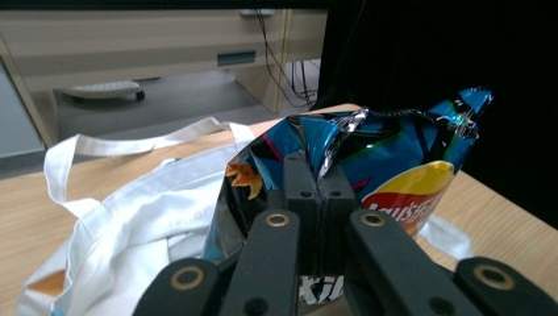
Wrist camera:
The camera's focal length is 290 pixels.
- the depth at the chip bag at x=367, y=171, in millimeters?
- 118 mm.
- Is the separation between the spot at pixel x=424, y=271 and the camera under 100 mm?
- Yes.
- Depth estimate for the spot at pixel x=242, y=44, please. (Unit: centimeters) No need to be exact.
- 142 cm.
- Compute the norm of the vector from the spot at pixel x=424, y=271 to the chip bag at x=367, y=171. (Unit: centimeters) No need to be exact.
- 7 cm.
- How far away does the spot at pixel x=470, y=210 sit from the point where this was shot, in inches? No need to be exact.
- 16 in.
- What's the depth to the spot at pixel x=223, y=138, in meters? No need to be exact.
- 0.50 m.
